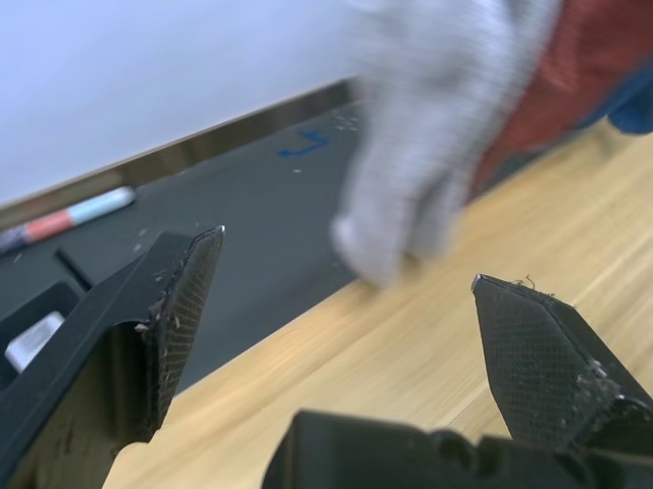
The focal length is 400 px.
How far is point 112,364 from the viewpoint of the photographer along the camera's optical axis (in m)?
0.061

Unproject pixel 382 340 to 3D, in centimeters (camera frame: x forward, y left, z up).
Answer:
(24.2, -3.4, -5.7)

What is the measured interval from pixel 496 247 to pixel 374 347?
0.109 metres

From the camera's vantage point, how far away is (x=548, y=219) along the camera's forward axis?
0.279 meters

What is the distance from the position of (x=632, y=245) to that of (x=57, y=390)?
12.55 inches

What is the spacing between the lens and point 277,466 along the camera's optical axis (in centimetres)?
5.3

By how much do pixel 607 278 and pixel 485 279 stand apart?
0.205m

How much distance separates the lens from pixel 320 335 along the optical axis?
248mm

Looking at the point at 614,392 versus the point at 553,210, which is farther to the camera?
the point at 553,210

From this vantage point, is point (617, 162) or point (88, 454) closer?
point (88, 454)

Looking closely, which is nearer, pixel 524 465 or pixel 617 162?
pixel 524 465

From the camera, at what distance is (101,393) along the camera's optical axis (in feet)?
0.196

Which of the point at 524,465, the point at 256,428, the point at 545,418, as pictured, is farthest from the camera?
the point at 256,428

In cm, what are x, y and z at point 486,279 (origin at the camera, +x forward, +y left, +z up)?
(10.2, -4.1, -0.8)

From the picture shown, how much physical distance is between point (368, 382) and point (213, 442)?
9.2cm

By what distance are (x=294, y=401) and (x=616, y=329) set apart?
0.639ft

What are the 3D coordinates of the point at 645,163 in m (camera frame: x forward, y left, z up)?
(0.295, -0.240, 0.062)

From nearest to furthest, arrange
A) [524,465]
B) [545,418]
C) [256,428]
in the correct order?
[524,465] → [545,418] → [256,428]

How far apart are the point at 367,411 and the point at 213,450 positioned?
8.7 cm

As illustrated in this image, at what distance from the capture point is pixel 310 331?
0.822 feet

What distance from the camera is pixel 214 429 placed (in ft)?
0.740

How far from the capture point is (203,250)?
0.082 meters

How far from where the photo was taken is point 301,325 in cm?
25.4
